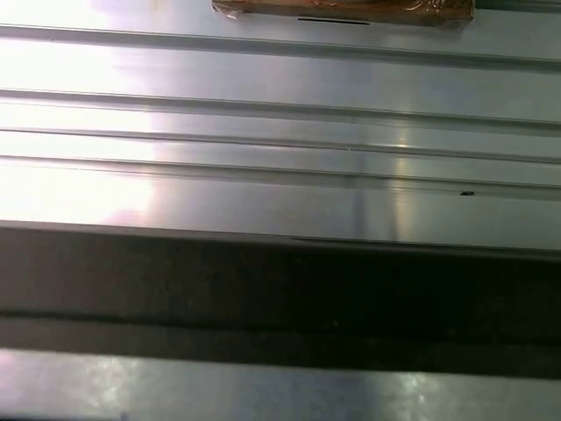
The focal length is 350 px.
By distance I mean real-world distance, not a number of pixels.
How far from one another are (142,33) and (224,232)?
0.133m

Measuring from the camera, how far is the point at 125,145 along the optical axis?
215 mm

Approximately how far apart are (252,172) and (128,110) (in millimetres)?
86

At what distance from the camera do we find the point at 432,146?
8.54 inches

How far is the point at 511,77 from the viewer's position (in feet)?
0.713

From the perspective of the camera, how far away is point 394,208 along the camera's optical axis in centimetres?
21.6

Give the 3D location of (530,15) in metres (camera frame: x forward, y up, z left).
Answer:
(0.217, 0.125, -0.159)

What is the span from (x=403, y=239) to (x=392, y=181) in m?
0.036

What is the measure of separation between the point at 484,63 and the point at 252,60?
14.6cm

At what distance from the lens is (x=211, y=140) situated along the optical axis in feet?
0.709

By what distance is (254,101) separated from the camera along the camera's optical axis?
21.5 cm

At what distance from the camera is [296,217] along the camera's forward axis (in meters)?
0.215

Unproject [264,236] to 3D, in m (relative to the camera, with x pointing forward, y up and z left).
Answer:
(0.213, -0.014, 0.009)

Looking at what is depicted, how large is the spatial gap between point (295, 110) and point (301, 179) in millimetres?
43

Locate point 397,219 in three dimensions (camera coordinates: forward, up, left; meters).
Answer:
(0.215, -0.003, -0.074)

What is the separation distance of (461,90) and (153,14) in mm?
198

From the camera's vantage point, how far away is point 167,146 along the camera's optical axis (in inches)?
8.49

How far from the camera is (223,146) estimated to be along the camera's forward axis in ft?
0.709
